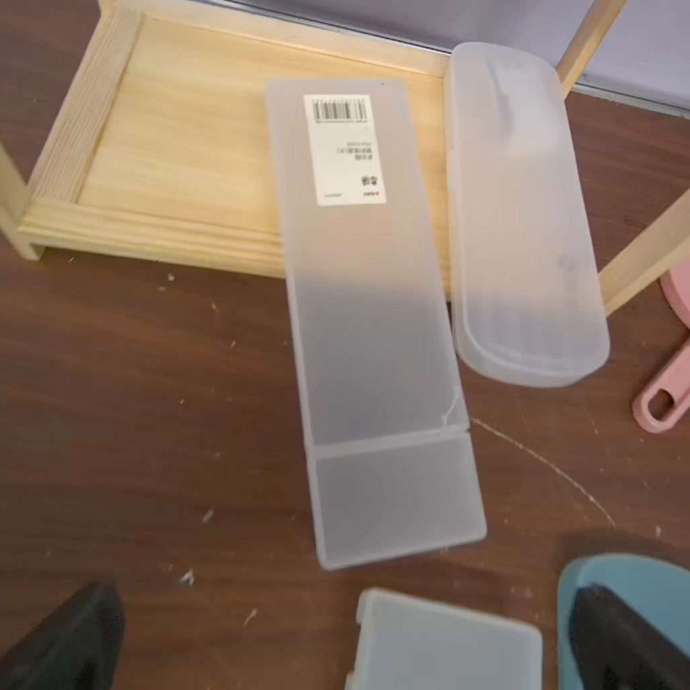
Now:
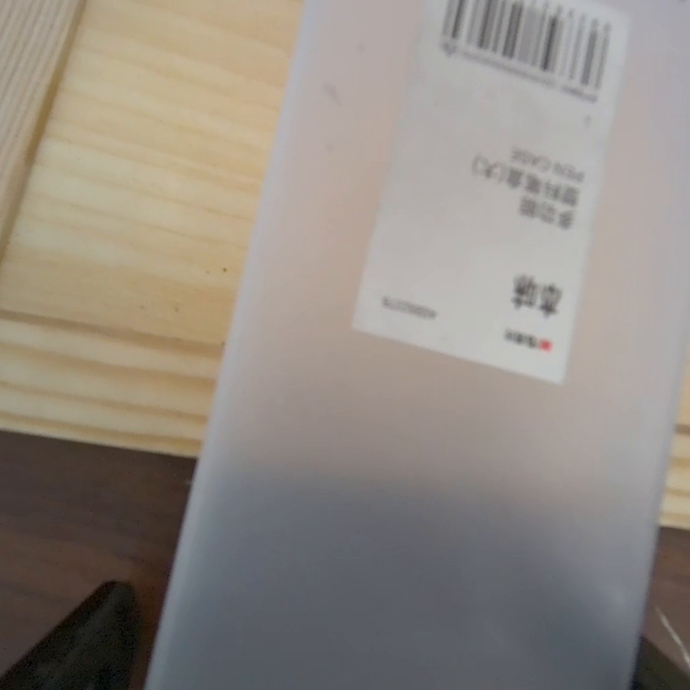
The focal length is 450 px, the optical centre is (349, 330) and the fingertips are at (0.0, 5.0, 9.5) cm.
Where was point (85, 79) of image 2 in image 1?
[116, 125]
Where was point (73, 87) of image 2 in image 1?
[111, 128]
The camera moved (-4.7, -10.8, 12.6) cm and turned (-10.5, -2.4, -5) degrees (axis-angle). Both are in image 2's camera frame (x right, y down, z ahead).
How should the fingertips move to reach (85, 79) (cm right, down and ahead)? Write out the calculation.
Same point in image 1: (116, 125)
Lens distortion: small, but non-square pixels can throw off triangulation
Depth by eye ≈ 11.1 cm
Right of the camera ≈ -6.5 cm
Down from the camera ≈ -5.8 cm
From the fingertips = (right, down, depth) - fingertips = (-6.5, -5.8, 11.1) - (0.0, 5.0, 9.5) = (-6.5, -10.8, 1.6) cm
Would closing now pinch that exact spot? no
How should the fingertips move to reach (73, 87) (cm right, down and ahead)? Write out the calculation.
Same point in image 1: (111, 128)
Lens distortion: small, but non-square pixels can throw off triangulation
Depth by eye ≈ 11.0 cm
Right of the camera ≈ -6.8 cm
Down from the camera ≈ -5.6 cm
From the fingertips = (right, down, depth) - fingertips = (-6.8, -5.6, 11.0) - (0.0, 5.0, 9.5) = (-6.8, -10.6, 1.5) cm
Would closing now pinch that exact spot? no
